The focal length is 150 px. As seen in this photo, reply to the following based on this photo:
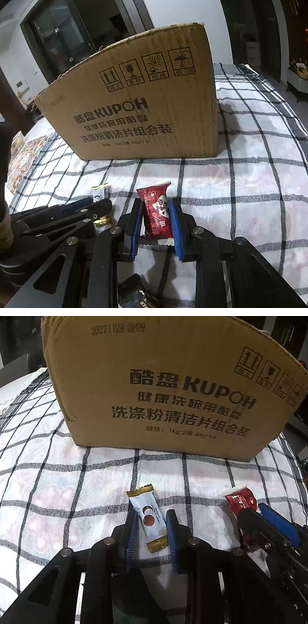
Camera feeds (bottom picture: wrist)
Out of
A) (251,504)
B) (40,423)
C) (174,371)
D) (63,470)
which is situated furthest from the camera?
(40,423)

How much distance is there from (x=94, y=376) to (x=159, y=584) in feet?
0.555

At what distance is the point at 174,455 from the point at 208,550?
4.53 inches

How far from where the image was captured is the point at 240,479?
159 millimetres

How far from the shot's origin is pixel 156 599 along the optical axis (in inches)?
3.37

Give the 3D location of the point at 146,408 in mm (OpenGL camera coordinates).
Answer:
(-6, 50, -110)

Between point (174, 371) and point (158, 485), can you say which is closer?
point (174, 371)

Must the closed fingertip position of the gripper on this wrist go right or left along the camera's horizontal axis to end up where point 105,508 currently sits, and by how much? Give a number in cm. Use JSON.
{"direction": "left", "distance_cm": 4.2}

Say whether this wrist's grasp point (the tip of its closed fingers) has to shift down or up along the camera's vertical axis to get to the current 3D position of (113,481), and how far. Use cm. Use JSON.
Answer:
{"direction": "up", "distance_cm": 3.0}

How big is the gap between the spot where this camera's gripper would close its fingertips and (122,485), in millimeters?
40

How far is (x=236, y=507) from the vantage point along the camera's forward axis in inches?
4.18

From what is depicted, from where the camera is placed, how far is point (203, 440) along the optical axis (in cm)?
14.1

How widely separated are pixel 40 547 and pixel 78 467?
0.095m

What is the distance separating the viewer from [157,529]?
0.115m

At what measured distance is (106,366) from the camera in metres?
0.076

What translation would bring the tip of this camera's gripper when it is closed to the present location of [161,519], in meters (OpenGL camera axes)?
(0.009, 0.000, 0.010)

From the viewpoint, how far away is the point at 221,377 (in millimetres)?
80

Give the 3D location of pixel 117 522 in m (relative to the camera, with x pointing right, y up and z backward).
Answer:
(-0.032, -0.046, -0.119)

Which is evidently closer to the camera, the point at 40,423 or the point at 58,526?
the point at 58,526

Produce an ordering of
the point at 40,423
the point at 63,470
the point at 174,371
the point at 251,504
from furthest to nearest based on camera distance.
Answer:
the point at 40,423 > the point at 63,470 > the point at 251,504 > the point at 174,371

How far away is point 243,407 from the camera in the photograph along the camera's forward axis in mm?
98

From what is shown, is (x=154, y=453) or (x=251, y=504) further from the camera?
(x=154, y=453)

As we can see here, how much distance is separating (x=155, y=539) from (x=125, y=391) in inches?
4.74

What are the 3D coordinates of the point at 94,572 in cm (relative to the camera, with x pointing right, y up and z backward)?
(-2.7, -4.7, -5.1)

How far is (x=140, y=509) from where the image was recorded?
0.120 meters

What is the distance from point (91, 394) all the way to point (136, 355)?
1.87 inches

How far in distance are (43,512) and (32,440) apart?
0.120 meters
